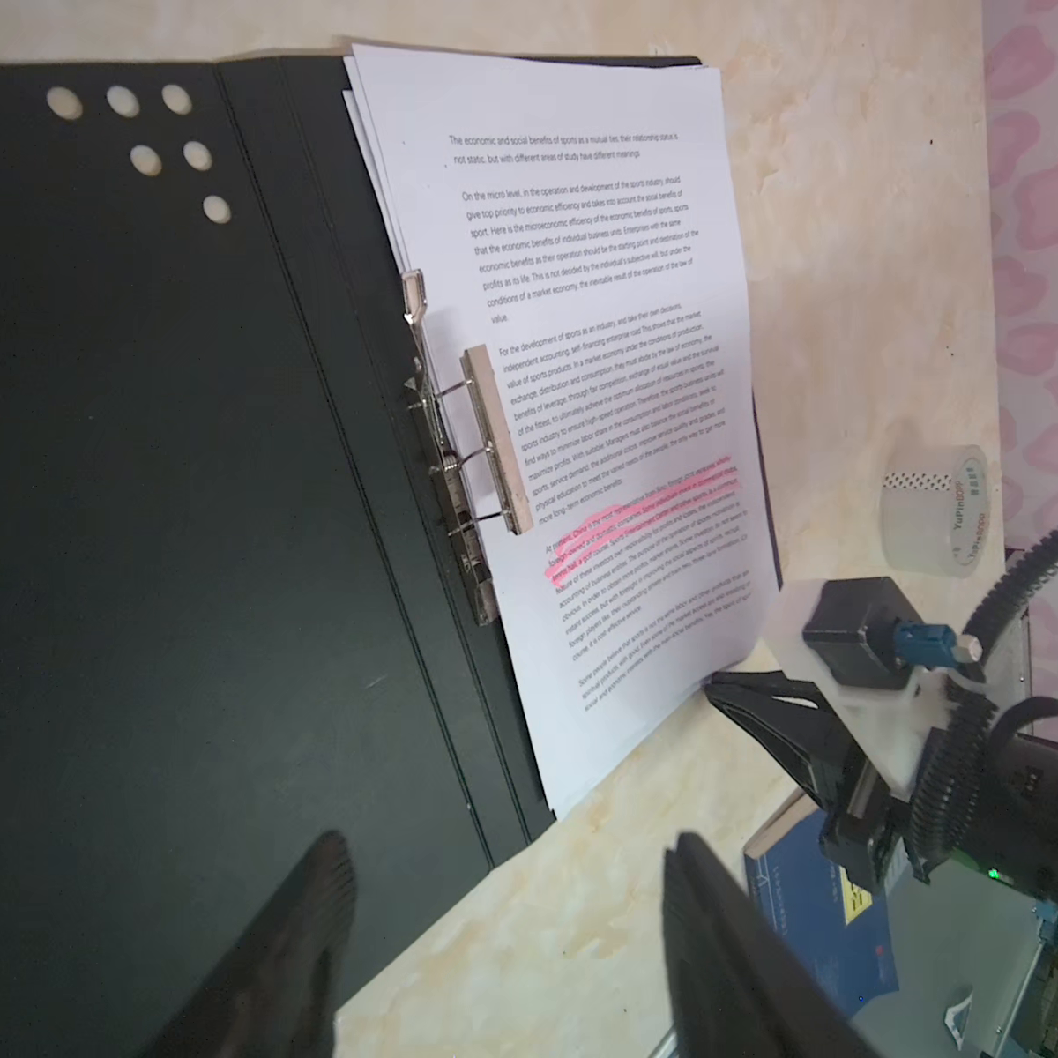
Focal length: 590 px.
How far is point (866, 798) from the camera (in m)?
0.256
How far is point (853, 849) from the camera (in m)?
0.255
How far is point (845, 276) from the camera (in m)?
0.421
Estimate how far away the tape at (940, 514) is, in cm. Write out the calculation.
Actual size ≈ 9.4 cm
Edges: (934, 575), (936, 447)
Size in the image = √((936 - 934)² + (575 - 447)²) = 128 px
Depth = focal length × actual size / size in the image = 590 × 9.4 / 128 = 43.3 cm
